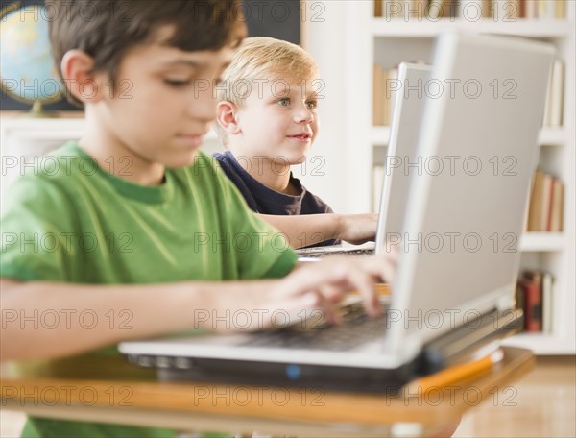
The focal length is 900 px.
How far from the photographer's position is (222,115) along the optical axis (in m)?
2.24

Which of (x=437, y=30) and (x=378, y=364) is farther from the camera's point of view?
(x=437, y=30)

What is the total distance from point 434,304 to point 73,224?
0.39m

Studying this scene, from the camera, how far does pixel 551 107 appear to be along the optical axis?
370 cm

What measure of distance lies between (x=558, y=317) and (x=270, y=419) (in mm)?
3224

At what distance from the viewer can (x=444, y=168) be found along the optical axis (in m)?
0.77

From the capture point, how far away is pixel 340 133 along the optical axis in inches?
152

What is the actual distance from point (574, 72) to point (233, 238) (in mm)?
2798

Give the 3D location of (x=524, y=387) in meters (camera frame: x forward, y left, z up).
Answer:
(3.39, -0.89, -0.63)

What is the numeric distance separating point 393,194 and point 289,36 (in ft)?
7.96

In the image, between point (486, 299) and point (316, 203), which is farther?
point (316, 203)

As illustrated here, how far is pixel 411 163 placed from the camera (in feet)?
4.75

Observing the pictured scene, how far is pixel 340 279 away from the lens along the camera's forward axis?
2.76ft

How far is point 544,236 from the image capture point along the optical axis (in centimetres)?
371

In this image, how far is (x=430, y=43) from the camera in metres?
3.89

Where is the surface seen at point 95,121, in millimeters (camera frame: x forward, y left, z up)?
(1039, 221, 112)

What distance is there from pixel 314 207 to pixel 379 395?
4.75 ft

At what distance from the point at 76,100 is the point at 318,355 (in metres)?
0.51

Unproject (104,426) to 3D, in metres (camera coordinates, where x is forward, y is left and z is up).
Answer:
(0.99, 0.20, -0.23)

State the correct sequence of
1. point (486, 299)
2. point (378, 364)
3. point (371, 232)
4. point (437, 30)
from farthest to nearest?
point (437, 30) → point (371, 232) → point (486, 299) → point (378, 364)

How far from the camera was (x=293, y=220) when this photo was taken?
183 centimetres

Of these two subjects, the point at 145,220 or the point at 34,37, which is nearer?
the point at 145,220

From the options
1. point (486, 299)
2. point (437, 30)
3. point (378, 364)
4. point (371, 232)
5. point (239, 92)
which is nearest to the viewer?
point (378, 364)
